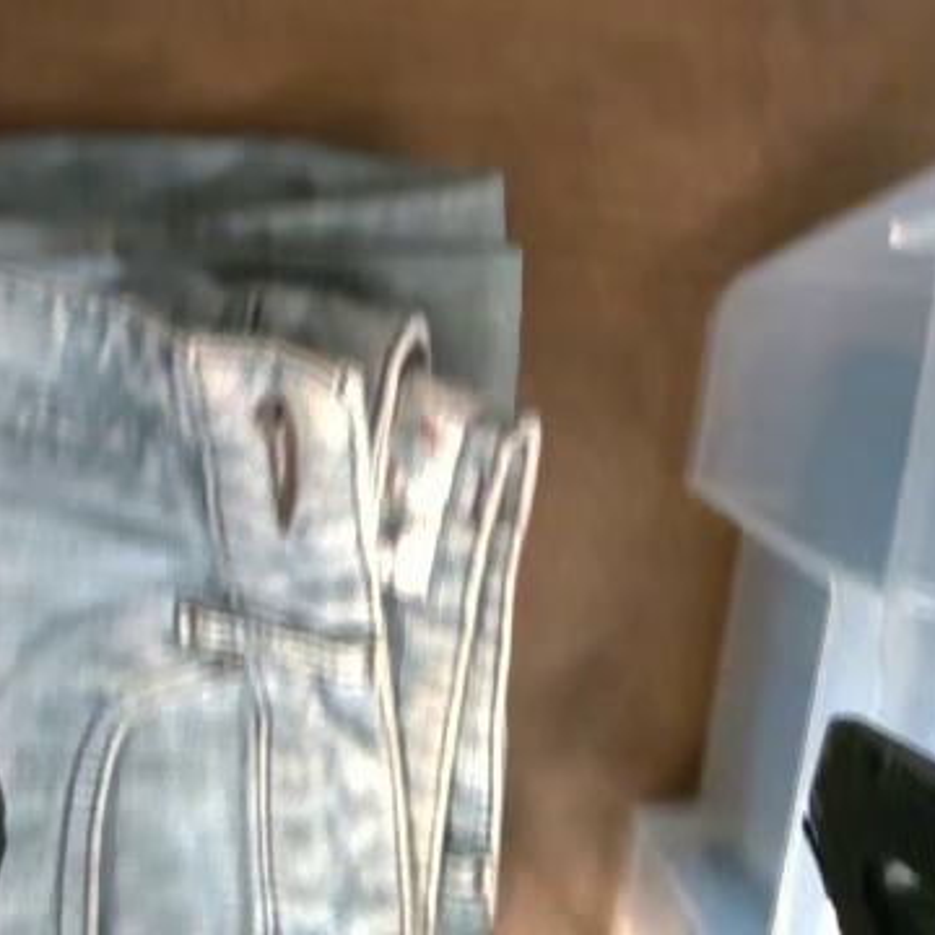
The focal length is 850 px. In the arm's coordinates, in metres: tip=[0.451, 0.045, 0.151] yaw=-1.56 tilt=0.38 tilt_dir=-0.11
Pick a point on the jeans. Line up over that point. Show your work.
Jeans: at (170, 445)
Going straight down, the gripper lands at: (386, 576)
Offset right in the image ≈ -0.052 m
Offset up in the image ≈ 0.030 m
Image right, in the arm's axes = (cos(yaw), sin(yaw)) = (cos(-1.56), sin(-1.56)) = (0.011, -1.000)
Image up, in the arm's axes = (-sin(yaw), cos(yaw)) = (1.000, 0.011)
Move = offset right × image right + offset up × image up = -0.052 × (0.011, -1.000) + 0.030 × (1.000, 0.011) = (0.029, 0.052) m
Target = tip + move = (0.451, 0.045) + (0.029, 0.052) = (0.480, 0.097) m
Distance to move = √(0.029² + 0.052²) = 0.060 m
Lined up already (within 0.02 m)? 0.060 ≥ 0.02, so no
